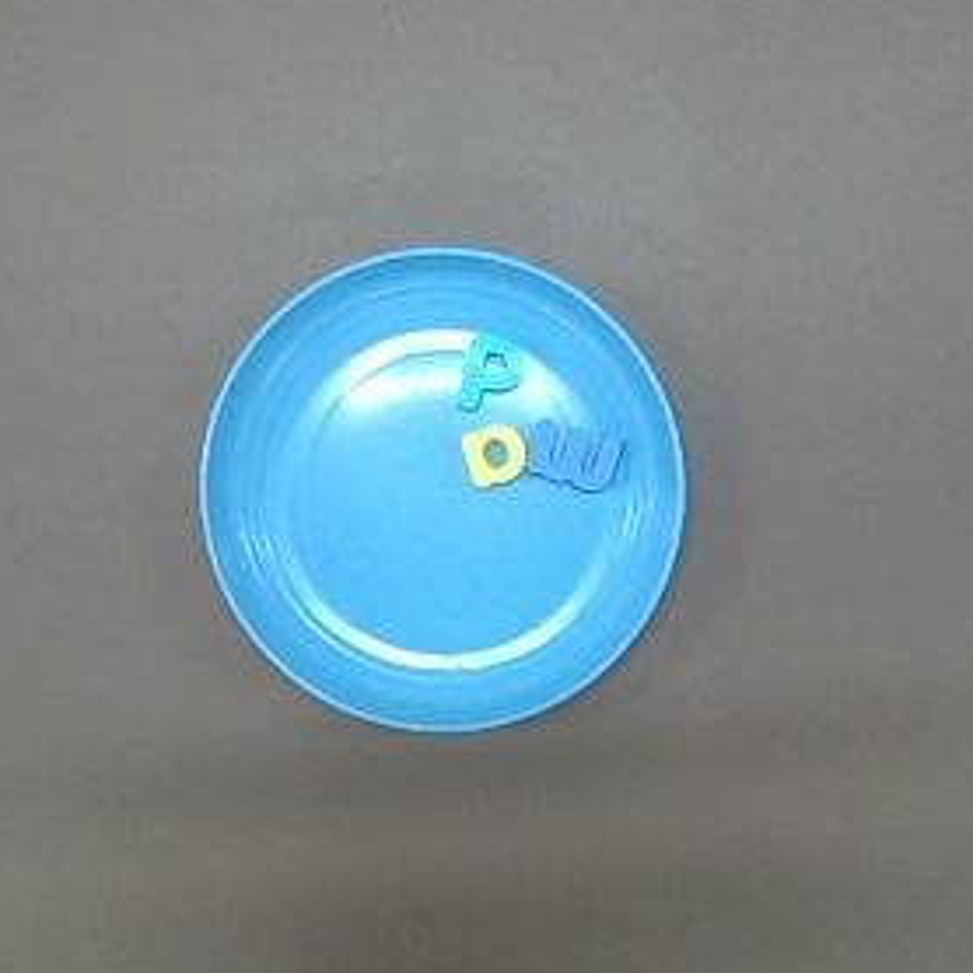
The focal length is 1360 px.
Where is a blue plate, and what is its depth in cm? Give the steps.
Location: (442, 484)
Edge pixels: (201, 490), (684, 490)
Apparent size = 684 − 201 = 483 px
Actual size ≈ 19.8 cm
Distance = focal length × actual size / apparent size = 1360 × 19.8 / 483 = 55.8 cm
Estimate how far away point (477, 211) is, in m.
0.56
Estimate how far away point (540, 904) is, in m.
0.60
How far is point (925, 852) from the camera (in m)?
0.59
